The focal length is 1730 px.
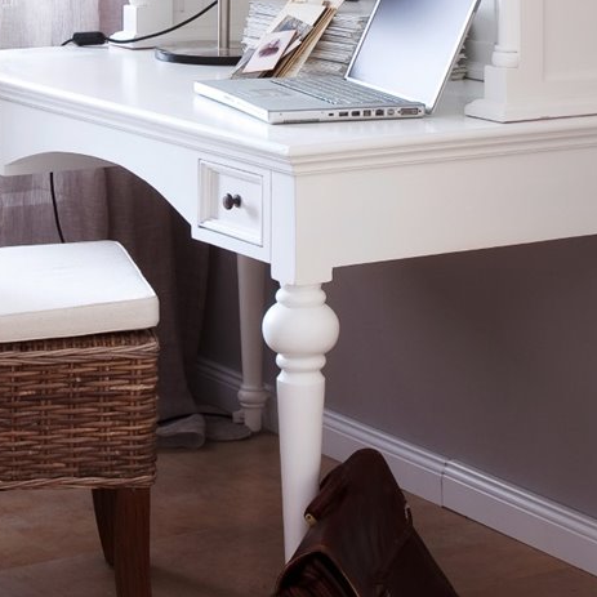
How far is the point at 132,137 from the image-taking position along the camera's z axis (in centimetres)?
234

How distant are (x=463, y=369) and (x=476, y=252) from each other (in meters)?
0.20

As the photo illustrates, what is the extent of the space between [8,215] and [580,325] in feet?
3.68

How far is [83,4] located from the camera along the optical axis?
3.08 meters

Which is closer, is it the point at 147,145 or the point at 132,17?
the point at 147,145

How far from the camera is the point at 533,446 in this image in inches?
107

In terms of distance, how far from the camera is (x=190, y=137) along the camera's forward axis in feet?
7.22

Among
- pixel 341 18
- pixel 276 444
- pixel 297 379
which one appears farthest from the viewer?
pixel 276 444

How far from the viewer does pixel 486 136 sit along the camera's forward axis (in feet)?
7.12

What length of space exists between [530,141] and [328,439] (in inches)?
42.2

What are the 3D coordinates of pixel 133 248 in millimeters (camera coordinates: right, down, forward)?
(-307, -93, 3204)

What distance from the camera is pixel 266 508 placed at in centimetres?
290

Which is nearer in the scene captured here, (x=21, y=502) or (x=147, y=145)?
(x=147, y=145)

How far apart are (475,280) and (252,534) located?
1.78 feet

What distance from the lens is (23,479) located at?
2235 mm

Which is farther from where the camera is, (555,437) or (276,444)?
(276,444)

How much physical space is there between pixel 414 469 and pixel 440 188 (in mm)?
905

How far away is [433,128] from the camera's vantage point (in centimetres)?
218

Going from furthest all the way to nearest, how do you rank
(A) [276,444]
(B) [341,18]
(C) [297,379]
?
(A) [276,444], (B) [341,18], (C) [297,379]

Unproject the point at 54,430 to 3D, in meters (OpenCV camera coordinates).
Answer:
(-0.31, 0.17, 2.22)

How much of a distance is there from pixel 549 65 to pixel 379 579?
2.30 ft

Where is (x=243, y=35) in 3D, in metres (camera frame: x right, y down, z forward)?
(-0.09, -0.44, 2.91)

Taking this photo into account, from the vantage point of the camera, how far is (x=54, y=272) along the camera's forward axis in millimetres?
2362
